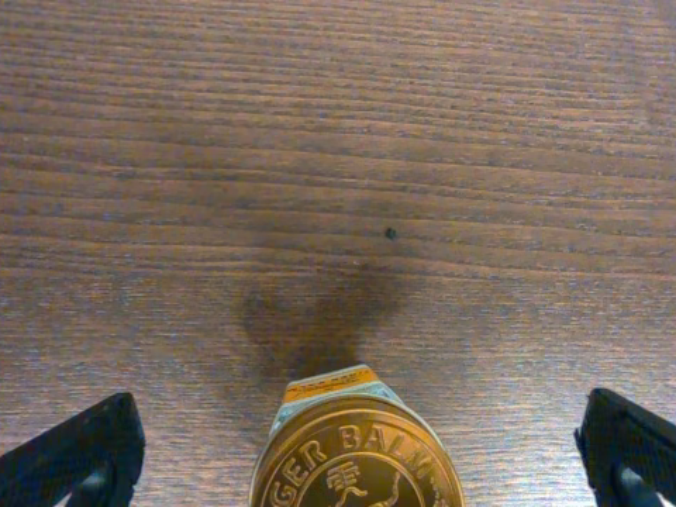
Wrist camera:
Question: Quick one: depth of pixel x=593, y=382? In cm, please. Return JSON.
Answer: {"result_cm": 13.8}

Question: Locate a gold-lidded Tiger Balm jar with one point. Return JSON.
Answer: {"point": [358, 458]}

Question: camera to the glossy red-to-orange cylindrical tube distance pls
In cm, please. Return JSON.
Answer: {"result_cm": null}

